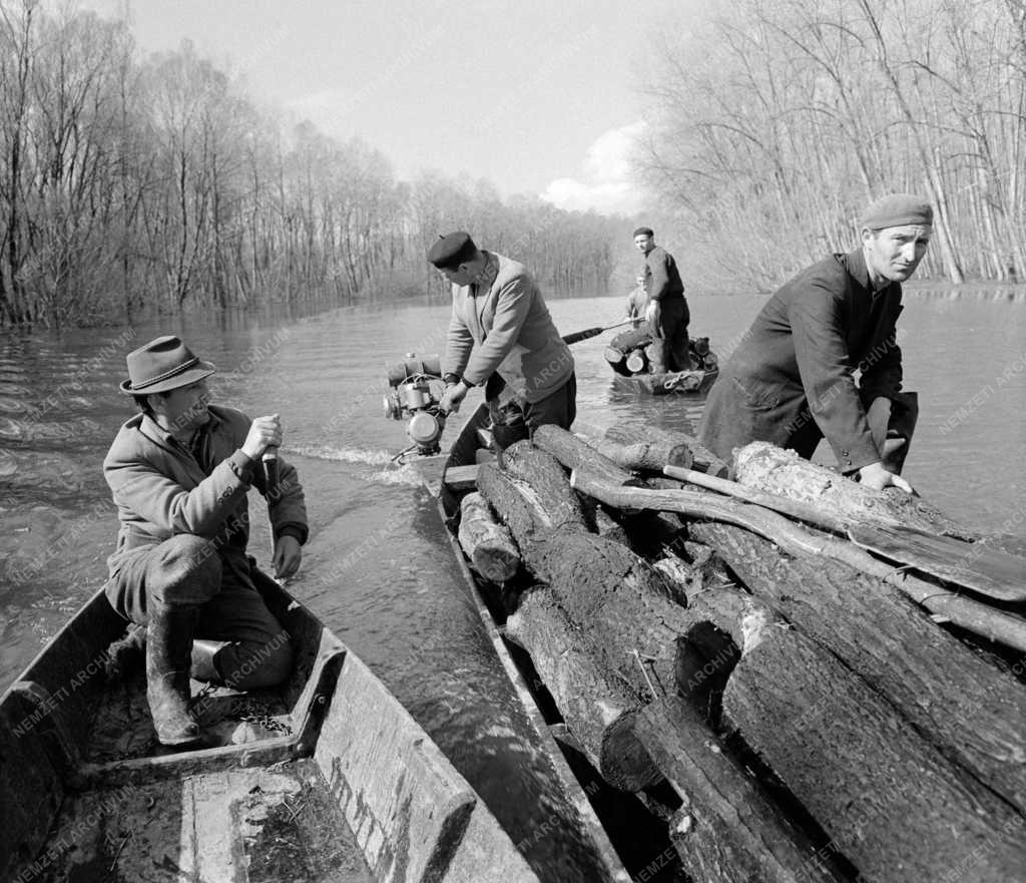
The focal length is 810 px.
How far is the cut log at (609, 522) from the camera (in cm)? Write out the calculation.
Opposite edges: (582, 498), (631, 548)
Real size ≈ 42.9 cm
Size in pixels = sqrt((631 - 582)^2 + (548 - 498)^2) = 70 px
Depth = focal length * real size / size in pixels = 810 * 42.9 / 70 = 496.4 cm
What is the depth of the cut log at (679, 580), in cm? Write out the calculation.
Opposite edges: (659, 559), (694, 600)
Real size ≈ 29.7 cm
Size in pixels = sqrt((694 - 659)^2 + (600 - 559)^2) = 54 px
Depth = focal length * real size / size in pixels = 810 * 29.7 / 54 = 445.5 cm
